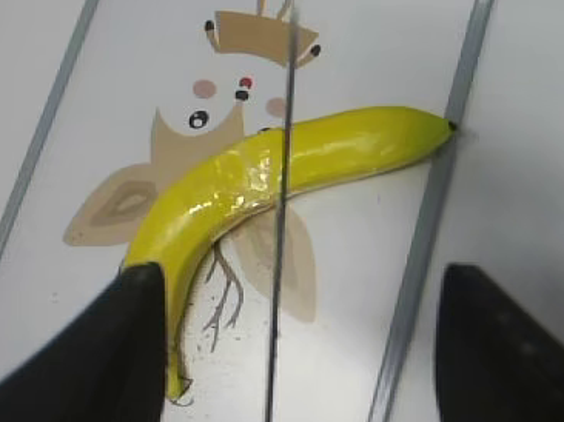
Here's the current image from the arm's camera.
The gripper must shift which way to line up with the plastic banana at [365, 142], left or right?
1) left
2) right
2
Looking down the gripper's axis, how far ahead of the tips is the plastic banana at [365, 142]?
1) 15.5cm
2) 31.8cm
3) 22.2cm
3
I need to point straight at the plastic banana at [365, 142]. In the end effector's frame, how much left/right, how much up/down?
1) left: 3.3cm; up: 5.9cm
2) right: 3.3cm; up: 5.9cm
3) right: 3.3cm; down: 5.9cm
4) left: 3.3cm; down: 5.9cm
3
